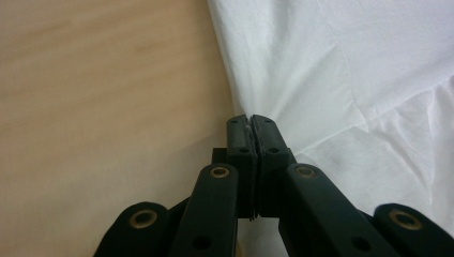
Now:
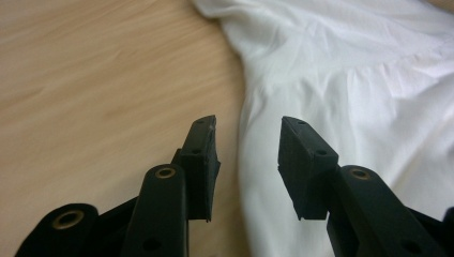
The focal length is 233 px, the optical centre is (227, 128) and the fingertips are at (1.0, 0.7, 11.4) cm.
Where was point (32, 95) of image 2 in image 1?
[61, 26]
